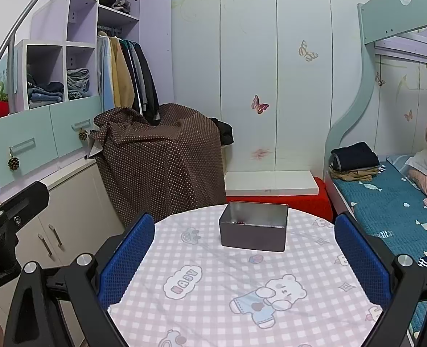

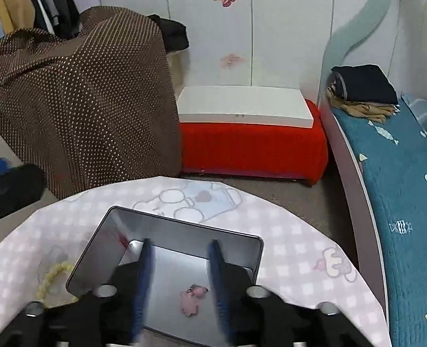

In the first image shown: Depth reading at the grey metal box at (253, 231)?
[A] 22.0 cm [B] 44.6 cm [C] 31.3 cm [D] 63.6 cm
B
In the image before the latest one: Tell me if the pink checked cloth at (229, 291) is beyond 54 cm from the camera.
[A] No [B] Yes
A
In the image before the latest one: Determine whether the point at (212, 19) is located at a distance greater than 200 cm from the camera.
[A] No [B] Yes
A
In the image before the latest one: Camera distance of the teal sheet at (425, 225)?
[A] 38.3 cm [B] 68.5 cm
B
